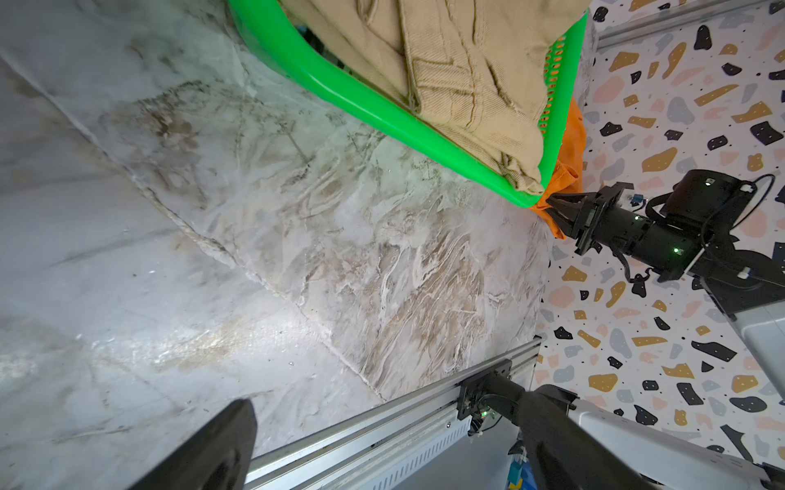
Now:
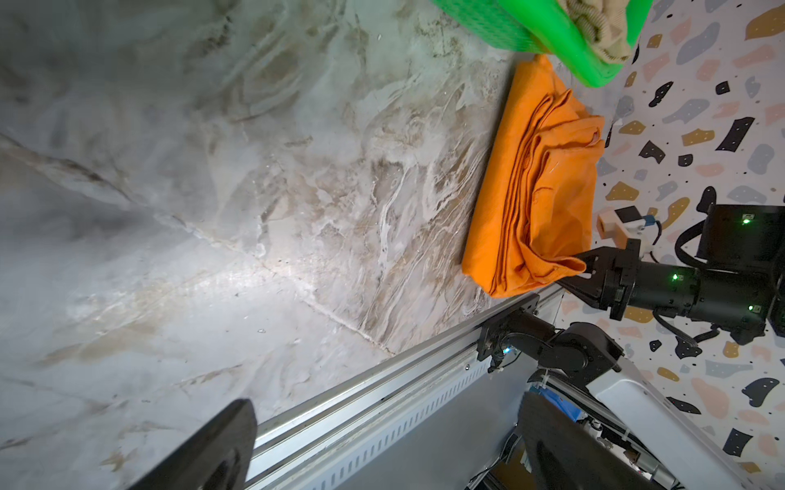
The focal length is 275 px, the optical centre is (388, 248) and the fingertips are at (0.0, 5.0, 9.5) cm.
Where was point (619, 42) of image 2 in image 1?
[533, 185]
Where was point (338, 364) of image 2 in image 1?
[341, 403]
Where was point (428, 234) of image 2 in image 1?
[416, 298]
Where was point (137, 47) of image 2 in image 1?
[262, 181]
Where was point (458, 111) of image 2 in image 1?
[439, 212]
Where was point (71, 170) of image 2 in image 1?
[213, 244]
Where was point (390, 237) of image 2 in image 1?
[388, 298]
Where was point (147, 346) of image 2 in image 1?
[218, 364]
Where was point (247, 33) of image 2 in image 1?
[317, 172]
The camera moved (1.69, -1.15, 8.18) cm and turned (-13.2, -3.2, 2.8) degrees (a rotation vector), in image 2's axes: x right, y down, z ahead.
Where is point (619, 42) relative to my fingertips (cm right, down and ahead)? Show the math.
Match in image 1: (533, 185)
Lens distortion: small, but non-square pixels can throw off triangulation
Estimated depth ≈ 17.0 cm
Right of the camera ≈ 14.3 cm
Down from the camera ≈ -12.0 cm
From the fingertips = (right, down, depth) - fingertips = (14.3, -12.0, 17.0) - (0.0, 5.0, 9.5) = (14.3, -17.0, 7.5) cm
Is that point where the fingertips would close? no
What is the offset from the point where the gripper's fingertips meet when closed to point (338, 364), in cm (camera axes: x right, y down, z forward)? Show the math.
Match in image 1: (341, 403)
Lens distortion: small, but non-square pixels can throw off triangulation
Estimated depth ≈ 25.0 cm
Right of the camera ≈ -4.5 cm
Down from the camera ≈ 9.9 cm
From the fingertips = (right, down, depth) - fingertips = (-4.5, 9.9, 25.0) - (0.0, 5.0, 9.5) = (-4.5, 4.9, 15.5) cm
Is that point where the fingertips would close? no
